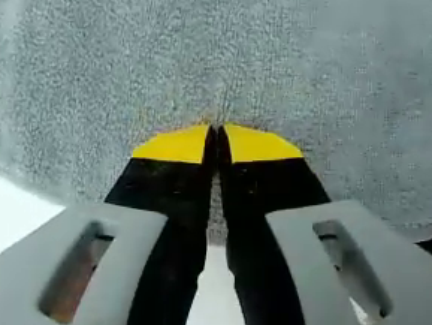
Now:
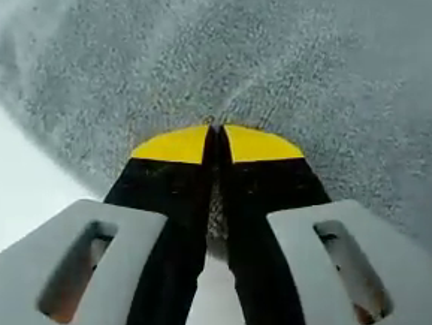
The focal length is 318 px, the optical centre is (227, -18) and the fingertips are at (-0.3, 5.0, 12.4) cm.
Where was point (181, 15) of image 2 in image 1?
[133, 20]
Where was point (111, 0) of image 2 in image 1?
[54, 25]
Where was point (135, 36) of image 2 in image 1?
[93, 56]
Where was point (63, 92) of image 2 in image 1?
[50, 141]
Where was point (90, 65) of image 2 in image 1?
[63, 104]
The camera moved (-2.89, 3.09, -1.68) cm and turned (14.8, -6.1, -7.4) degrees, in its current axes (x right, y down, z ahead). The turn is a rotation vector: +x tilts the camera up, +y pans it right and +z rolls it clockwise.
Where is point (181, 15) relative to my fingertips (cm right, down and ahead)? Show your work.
Same point in image 1: (133, 20)
Lens distortion: small
Without the rotation = (133, 20) rotated by (-14.8, 6.1, 7.4) degrees = (155, 94)
Shift in y = 94 - 15 = 79 px
Pixels from centre = 94 - (-18) = 112 px
Depth = (focal length * move down - pixels from centre * move ahead) / shift = (318 * 3.09 - 112 * (-1.68)) / 79 = (982.62 - (-188.16)) / 79 = 1170.78 / 79 = 14.8 cm
Right of the camera = (x - centre x) * depth / focal length = (181 - 227) * 14.8 / 318 = -2.1 cm
Down from the camera = (y - centre y) * depth / focal length = (15 - (-18)) * 14.8 / 318 = 1.5 cm
Offset = (right, down, depth) - fingertips = (-2.1, 1.5, 14.8) - (-0.3, 5.0, 12.4) = (-1.8, -3.5, 2.4) cm
Is that point where the fingertips would close? no
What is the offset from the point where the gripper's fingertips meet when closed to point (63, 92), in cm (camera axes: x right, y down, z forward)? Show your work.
Same point in image 1: (50, 141)
Lens distortion: too large to triangulate
Depth: about 13.0 cm
Right of the camera: about -7.8 cm
Down from the camera: about 5.2 cm
Offset = (right, down, depth) - fingertips = (-7.8, 5.2, 13.0) - (-0.3, 5.0, 12.4) = (-7.5, 0.2, 0.6) cm
Is that point where the fingertips would close? no
